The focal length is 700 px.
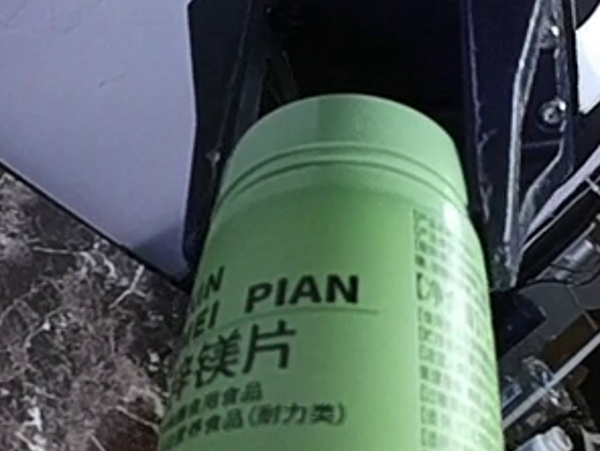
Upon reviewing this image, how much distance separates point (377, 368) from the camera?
0.081 m

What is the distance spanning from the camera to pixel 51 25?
2.166 feet

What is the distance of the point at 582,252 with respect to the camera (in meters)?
0.786

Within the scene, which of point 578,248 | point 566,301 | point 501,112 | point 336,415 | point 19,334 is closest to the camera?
point 336,415

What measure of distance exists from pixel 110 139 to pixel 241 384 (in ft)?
2.235

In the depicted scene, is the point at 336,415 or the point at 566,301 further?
the point at 566,301

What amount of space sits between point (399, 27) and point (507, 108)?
53 millimetres

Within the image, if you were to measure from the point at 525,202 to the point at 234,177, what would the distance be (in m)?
0.066

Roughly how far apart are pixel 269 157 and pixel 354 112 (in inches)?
0.65

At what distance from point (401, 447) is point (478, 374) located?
20 mm

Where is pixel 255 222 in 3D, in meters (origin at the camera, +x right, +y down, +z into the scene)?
(-0.007, 0.000, 0.104)

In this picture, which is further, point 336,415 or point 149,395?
point 149,395

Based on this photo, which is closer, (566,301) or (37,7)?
(37,7)

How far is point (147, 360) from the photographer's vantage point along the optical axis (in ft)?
2.011

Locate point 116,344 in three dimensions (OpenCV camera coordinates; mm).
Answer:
(-162, 107, 601)

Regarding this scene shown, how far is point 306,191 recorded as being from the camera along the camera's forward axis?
104mm

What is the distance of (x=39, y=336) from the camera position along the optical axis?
539 millimetres

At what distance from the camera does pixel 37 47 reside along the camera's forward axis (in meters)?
0.671

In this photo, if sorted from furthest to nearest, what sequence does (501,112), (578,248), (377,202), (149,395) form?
1. (578,248)
2. (149,395)
3. (501,112)
4. (377,202)

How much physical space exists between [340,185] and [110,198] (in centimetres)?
69.1

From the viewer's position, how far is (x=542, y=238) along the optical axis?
2.567ft

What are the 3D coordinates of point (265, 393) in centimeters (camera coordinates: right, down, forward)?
(-0.4, 2.0, 8.0)

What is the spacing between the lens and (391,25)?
170mm
